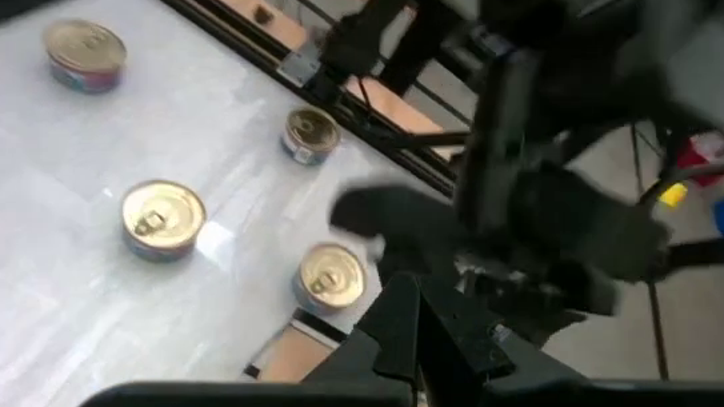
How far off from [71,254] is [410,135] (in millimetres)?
513

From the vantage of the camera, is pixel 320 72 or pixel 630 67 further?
pixel 320 72

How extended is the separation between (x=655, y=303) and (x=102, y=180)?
2881mm

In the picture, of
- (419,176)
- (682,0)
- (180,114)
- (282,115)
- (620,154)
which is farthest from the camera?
(620,154)

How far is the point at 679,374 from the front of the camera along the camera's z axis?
2198mm

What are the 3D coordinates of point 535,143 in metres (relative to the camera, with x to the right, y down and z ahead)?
(0.094, -0.033, 0.234)

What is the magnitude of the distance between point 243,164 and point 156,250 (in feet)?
0.640

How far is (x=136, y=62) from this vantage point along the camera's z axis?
2.061 ft

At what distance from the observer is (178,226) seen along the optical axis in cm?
47.7

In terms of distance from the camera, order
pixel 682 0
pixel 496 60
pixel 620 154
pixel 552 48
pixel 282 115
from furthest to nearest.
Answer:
pixel 620 154
pixel 282 115
pixel 496 60
pixel 552 48
pixel 682 0

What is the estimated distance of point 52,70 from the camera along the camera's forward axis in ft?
1.789

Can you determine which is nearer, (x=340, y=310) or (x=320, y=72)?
(x=340, y=310)

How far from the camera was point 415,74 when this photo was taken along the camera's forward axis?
1056 millimetres

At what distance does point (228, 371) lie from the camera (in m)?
0.458

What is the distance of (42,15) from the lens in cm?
59.7

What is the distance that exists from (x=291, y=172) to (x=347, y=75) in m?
0.189

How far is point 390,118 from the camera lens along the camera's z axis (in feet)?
2.711

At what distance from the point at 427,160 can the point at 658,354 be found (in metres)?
2.223

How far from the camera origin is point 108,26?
640mm

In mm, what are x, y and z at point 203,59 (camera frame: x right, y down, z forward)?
(-250, -226, 693)

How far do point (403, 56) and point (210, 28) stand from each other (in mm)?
472

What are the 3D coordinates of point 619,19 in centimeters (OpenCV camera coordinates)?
(10.9, -7.8, 18.3)

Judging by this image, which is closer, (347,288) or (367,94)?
(347,288)
